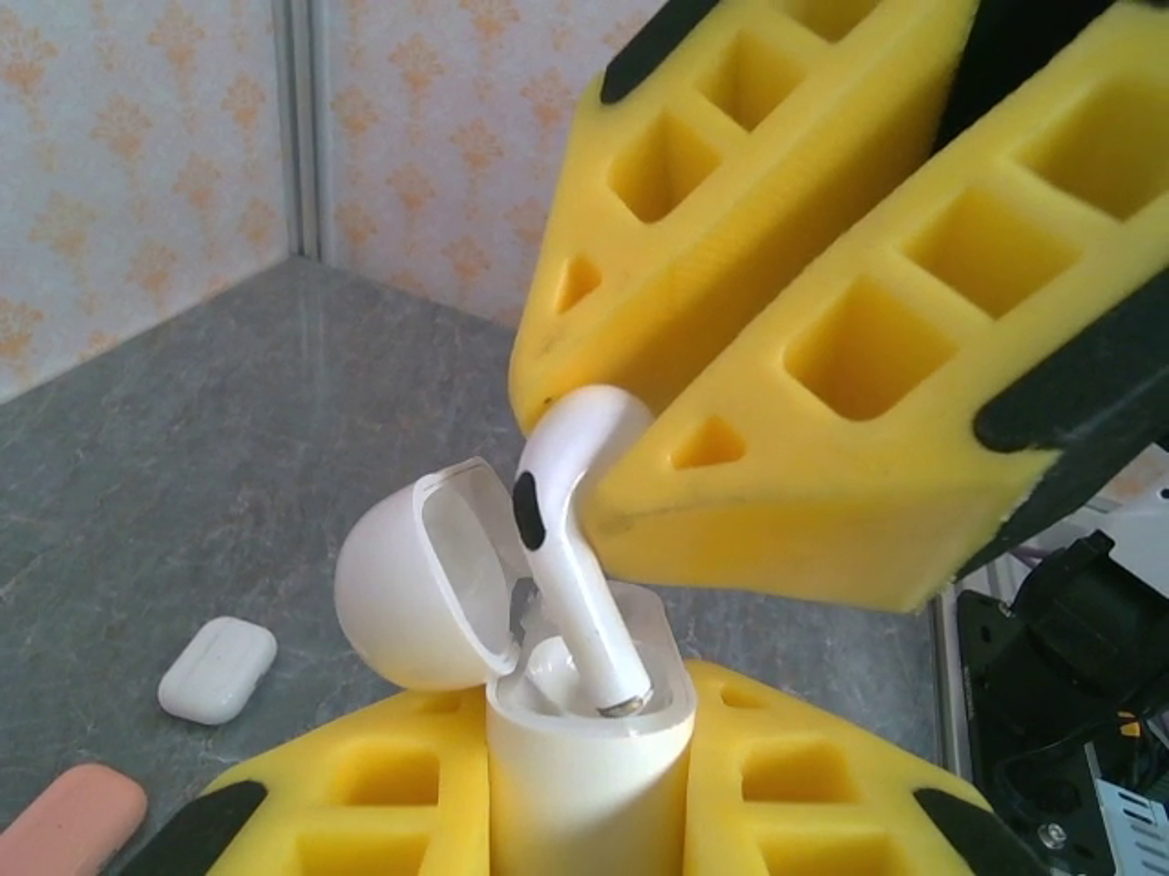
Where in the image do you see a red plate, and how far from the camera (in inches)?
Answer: not found
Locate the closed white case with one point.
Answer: x=218, y=668
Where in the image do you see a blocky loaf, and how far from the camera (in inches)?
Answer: not found
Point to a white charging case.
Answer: x=585, y=758
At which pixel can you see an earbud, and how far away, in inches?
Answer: x=576, y=530, 3 in
